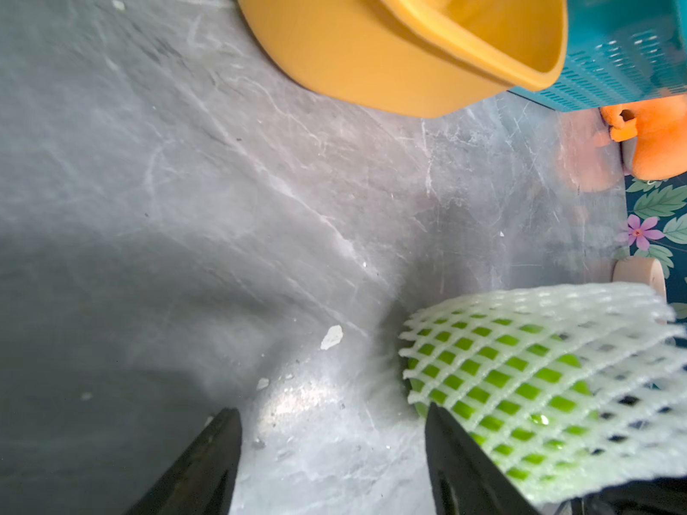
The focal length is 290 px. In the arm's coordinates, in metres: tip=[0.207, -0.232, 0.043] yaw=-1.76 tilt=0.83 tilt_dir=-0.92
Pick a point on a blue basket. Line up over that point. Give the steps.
Blue basket: pixel (640, 45)
Going straight down, the gripper lands at: (293, 394)
Offset right in the image ~ 0.174 m
Offset up in the image ~ 0.174 m
Image right, in the arm's axes = (cos(yaw), sin(yaw)) = (cos(-1.76), sin(-1.76)) = (-0.188, -0.982)
Image up, in the arm's axes = (-sin(yaw), cos(yaw)) = (0.982, -0.188)
Move = offset right * image right + offset up * image up = 0.174 * (-0.188, -0.982) + 0.174 * (0.982, -0.188) = (0.138, -0.204) m
New position = tip + move = (0.207, -0.232) + (0.138, -0.204) = (0.345, -0.436) m
Length of the move = sqrt(0.138**2 + (-0.204)**2) = 0.246 m
Lined up before moving (within 0.02 m)? 0.246 >= 0.02, so no
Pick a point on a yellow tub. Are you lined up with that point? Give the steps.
Yellow tub: pixel (417, 58)
Going straight down, the gripper lands at: (293, 394)
Offset right in the image ~ 0.023 m
Offset up in the image ~ 0.120 m
Image right, in the arm's axes = (cos(yaw), sin(yaw)) = (cos(-1.76), sin(-1.76)) = (-0.188, -0.982)
Image up, in the arm's axes = (-sin(yaw), cos(yaw)) = (0.982, -0.188)
Move = offset right * image right + offset up * image up = 0.023 * (-0.188, -0.982) + 0.120 * (0.982, -0.188) = (0.114, -0.045) m
New position = tip + move = (0.207, -0.232) + (0.114, -0.045) = (0.321, -0.277) m
Length of the move = sqrt(0.114**2 + (-0.045)**2) = 0.123 m
Lined up (within 0.02 m)? 0.123 >= 0.02, so no
